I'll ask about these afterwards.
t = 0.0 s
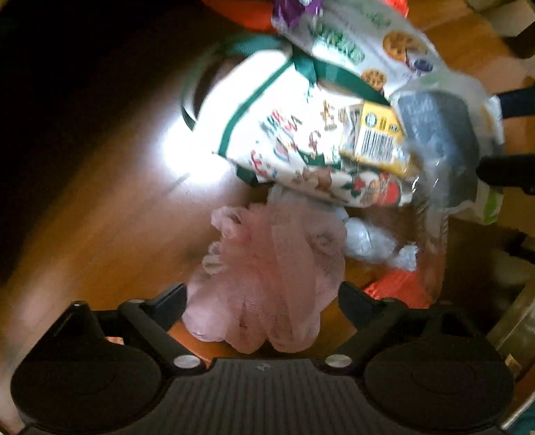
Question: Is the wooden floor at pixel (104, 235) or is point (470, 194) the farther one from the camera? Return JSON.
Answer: {"answer": "wooden floor at pixel (104, 235)"}

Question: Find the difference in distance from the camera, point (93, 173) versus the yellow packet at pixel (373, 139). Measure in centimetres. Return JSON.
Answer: {"answer_cm": 3.1}

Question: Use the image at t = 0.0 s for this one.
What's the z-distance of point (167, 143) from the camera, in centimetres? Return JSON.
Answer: {"answer_cm": 20.3}

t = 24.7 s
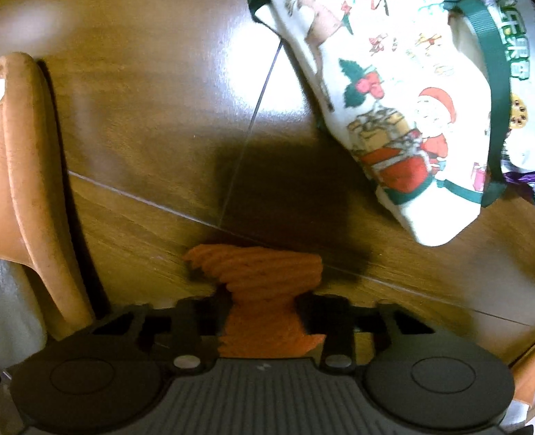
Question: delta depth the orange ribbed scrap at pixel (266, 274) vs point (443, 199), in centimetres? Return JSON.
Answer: {"answer_cm": 2.7}

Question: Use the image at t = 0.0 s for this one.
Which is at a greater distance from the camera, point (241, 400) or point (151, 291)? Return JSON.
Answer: {"answer": "point (151, 291)"}

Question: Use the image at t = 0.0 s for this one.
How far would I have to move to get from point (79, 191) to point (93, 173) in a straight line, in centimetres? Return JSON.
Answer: {"answer_cm": 2.5}

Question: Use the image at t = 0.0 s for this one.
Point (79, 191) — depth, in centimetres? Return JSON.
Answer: {"answer_cm": 20.1}

